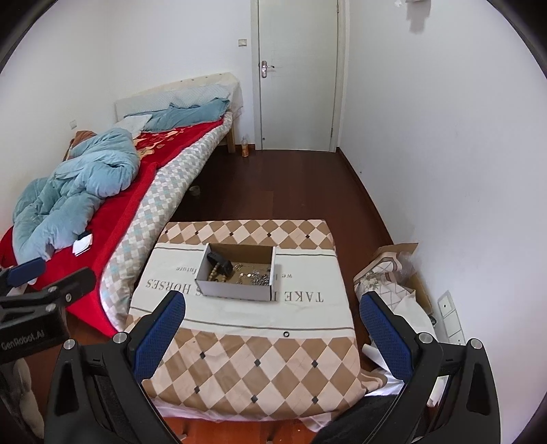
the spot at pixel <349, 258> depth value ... 46.2 in.
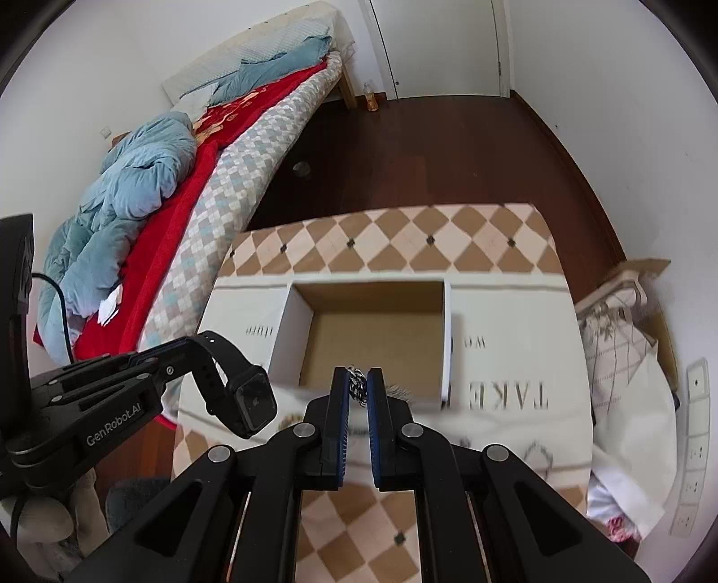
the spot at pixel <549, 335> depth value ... 10.8 in.
